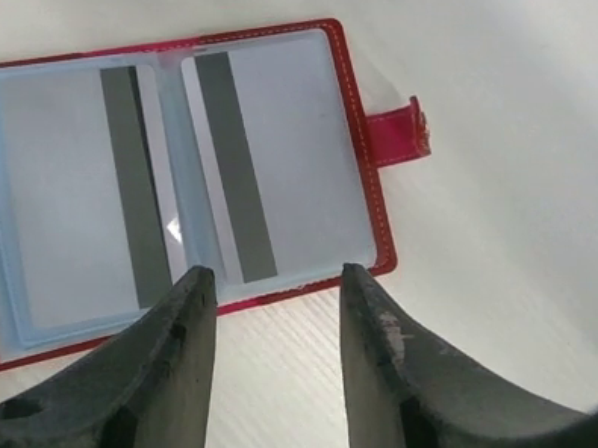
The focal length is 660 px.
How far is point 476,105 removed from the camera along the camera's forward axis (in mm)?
277

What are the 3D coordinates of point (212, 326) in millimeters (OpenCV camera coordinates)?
(-18, 21, 134)

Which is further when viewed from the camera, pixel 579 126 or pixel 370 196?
pixel 579 126

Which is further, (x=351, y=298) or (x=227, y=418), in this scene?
(x=227, y=418)

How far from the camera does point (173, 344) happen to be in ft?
0.319

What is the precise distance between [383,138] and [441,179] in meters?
0.031

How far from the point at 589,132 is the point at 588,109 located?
10 mm

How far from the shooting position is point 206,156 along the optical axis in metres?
0.237

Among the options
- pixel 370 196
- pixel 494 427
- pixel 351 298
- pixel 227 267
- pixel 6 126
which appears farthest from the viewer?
pixel 370 196

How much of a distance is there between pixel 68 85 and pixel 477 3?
17.4 centimetres

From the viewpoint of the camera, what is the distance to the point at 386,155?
26.0 centimetres

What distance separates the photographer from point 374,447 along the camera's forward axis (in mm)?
92

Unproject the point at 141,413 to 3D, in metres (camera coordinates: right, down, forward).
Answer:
(-0.017, 0.021, 0.072)

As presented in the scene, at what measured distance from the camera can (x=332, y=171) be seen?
0.842ft

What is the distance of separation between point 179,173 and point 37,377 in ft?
0.280

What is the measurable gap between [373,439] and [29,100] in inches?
7.02

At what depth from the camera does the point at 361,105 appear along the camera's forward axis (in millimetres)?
260

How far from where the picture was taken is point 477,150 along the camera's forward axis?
0.275m

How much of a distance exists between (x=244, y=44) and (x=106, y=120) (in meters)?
0.061

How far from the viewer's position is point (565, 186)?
0.286 m

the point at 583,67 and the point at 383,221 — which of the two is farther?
the point at 583,67

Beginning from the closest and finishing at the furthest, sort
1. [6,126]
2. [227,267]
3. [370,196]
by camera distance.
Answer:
[6,126] < [227,267] < [370,196]

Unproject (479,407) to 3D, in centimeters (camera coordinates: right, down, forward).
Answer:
(2.0, 2.0, 7.3)
